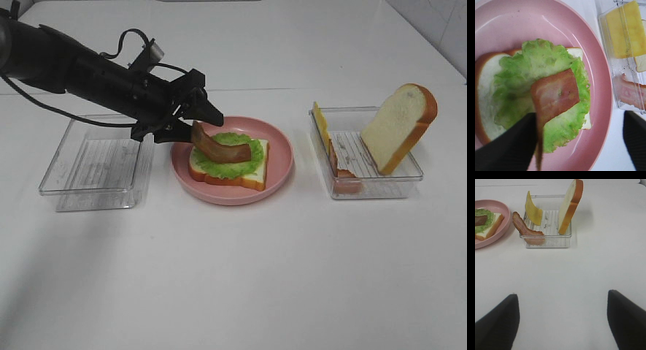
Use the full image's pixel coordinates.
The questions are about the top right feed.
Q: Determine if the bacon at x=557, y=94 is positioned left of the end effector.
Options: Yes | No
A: Yes
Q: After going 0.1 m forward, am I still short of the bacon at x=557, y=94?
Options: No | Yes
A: No
